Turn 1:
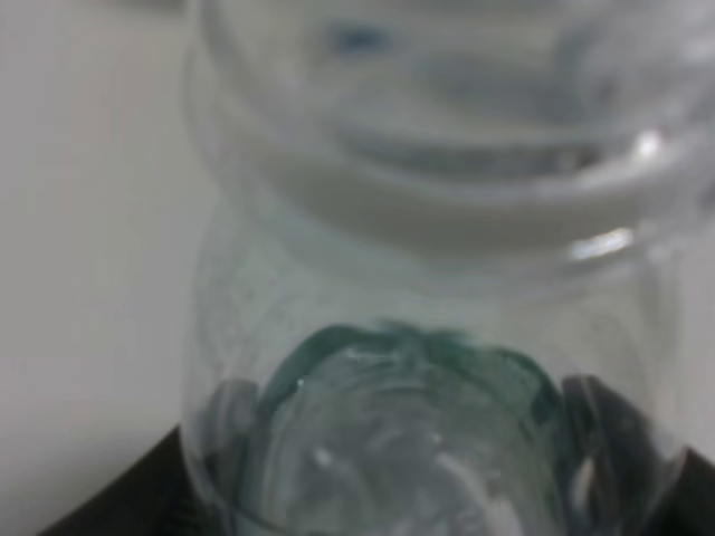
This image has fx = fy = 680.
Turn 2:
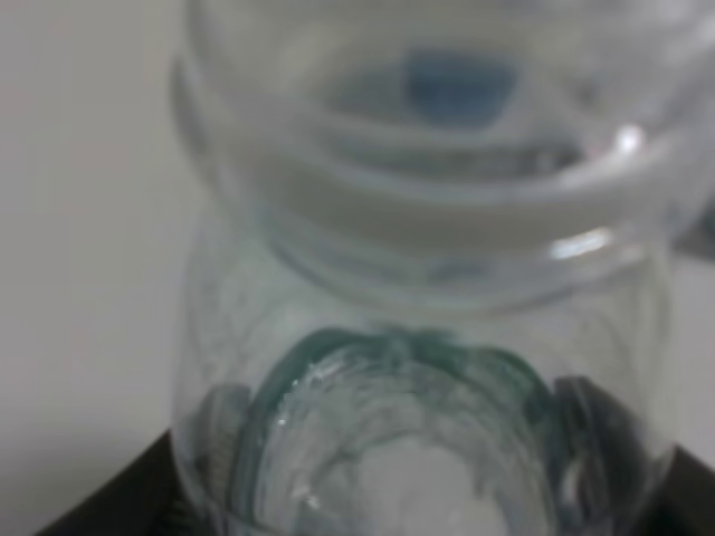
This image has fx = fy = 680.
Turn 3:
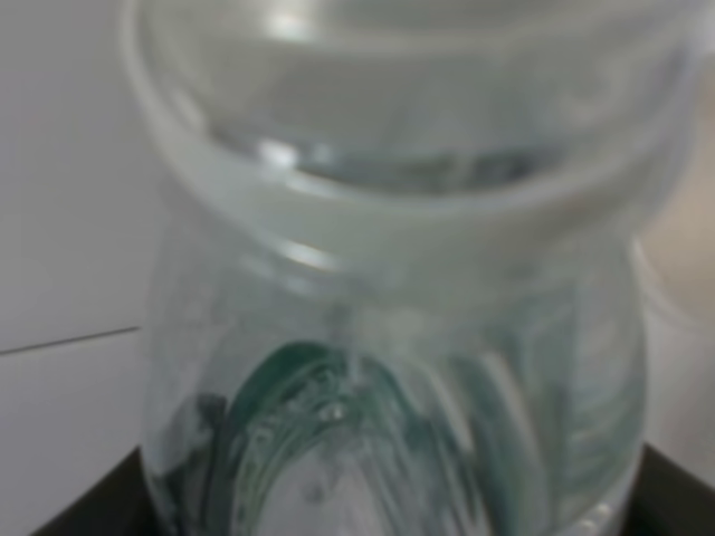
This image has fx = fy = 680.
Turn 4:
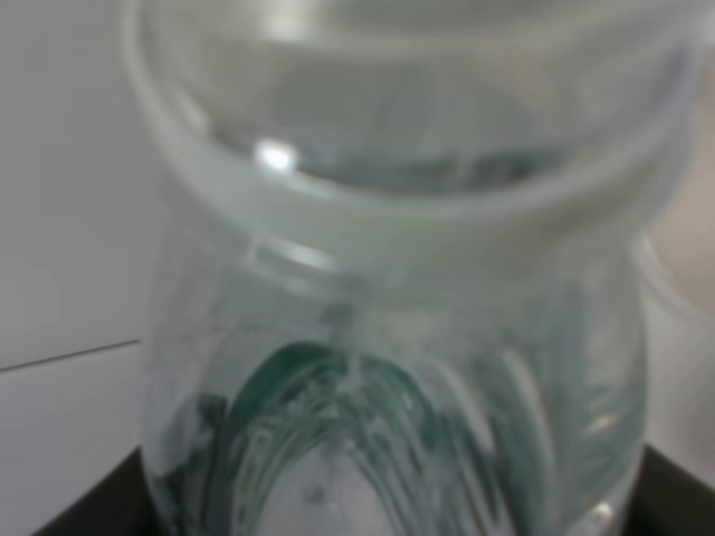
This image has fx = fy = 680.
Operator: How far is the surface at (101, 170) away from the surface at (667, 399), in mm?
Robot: Around 260 millimetres.
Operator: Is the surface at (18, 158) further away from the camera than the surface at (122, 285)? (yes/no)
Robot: No.
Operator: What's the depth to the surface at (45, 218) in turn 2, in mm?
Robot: Around 237 millimetres.
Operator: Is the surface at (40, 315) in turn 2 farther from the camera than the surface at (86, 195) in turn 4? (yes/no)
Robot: No.
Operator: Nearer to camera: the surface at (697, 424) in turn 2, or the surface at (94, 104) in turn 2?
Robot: The surface at (697, 424) in turn 2.
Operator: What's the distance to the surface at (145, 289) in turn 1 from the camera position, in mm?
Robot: Around 172 millimetres.
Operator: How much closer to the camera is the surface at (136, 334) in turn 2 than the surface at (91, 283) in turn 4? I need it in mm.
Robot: 72 millimetres.
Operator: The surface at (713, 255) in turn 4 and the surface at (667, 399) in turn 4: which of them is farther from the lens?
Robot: The surface at (667, 399) in turn 4.
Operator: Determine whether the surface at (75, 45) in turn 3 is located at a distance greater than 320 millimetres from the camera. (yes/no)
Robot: No.
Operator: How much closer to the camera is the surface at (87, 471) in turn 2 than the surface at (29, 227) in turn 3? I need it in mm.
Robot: 105 millimetres.
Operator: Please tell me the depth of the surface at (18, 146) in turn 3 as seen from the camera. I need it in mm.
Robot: Around 264 millimetres.
